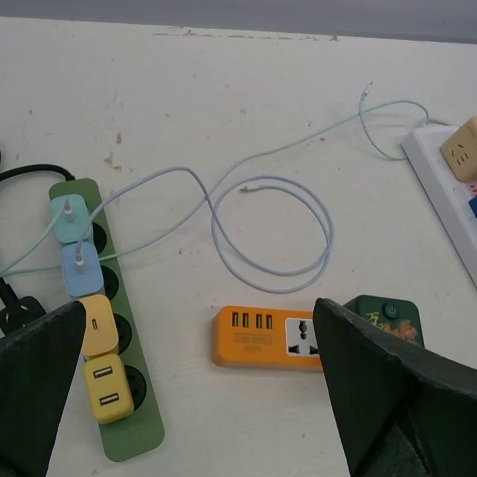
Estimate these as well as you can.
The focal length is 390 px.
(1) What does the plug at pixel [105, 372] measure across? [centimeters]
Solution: Approx. 2.6 cm
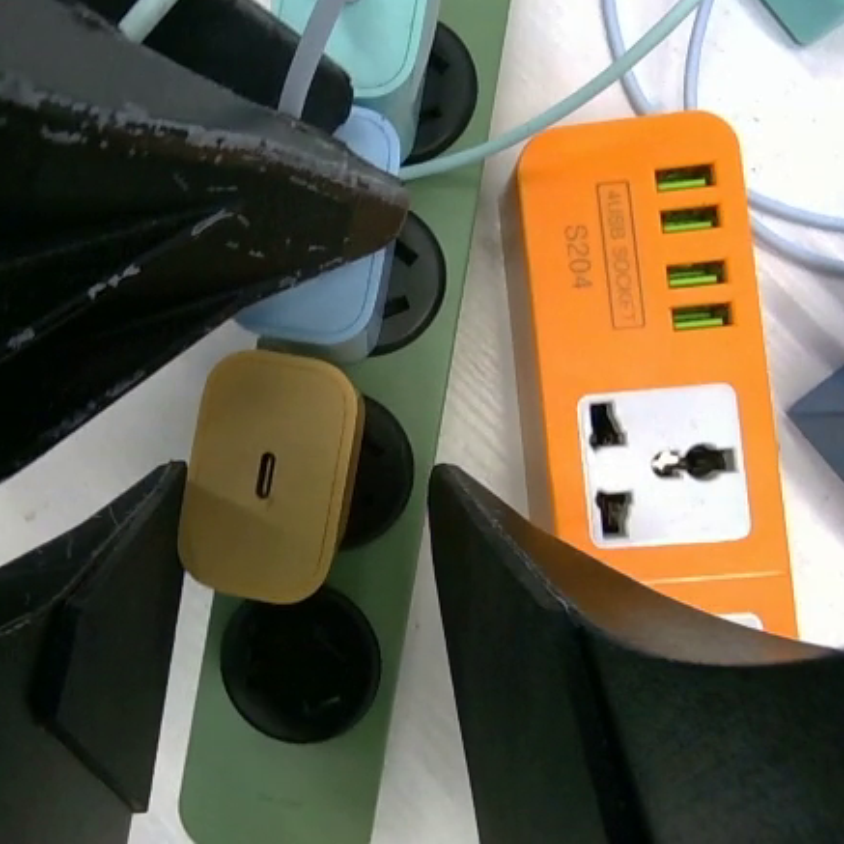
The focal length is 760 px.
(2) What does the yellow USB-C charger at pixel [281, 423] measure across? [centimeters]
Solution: Approx. 2.9 cm
